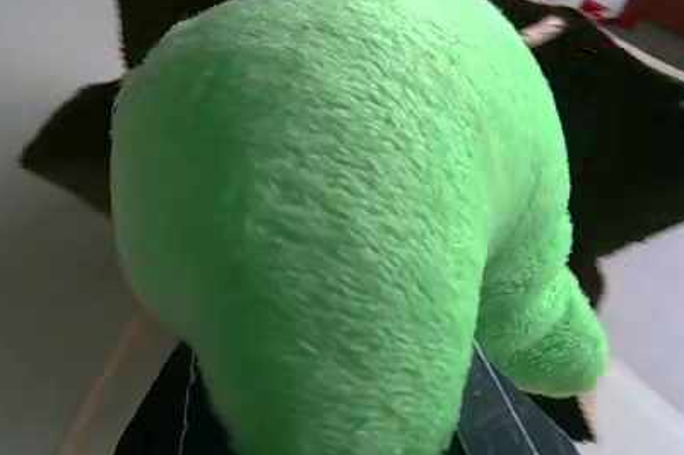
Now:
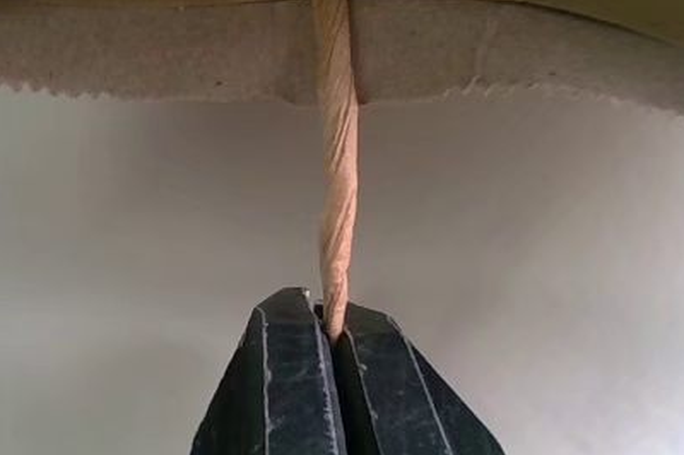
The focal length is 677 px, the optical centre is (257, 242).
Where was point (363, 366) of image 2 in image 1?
on the gripper
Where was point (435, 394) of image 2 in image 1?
on the gripper
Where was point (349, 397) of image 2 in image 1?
on the gripper
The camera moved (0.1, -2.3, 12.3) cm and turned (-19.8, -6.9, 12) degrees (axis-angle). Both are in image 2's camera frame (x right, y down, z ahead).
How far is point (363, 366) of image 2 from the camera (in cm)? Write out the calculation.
Same point in image 1: it moves with the camera, so can't triangulate
Estimated depth: about 7.2 cm
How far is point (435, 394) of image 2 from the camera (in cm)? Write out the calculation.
Same point in image 1: it moves with the camera, so can't triangulate
Estimated depth: about 7.0 cm
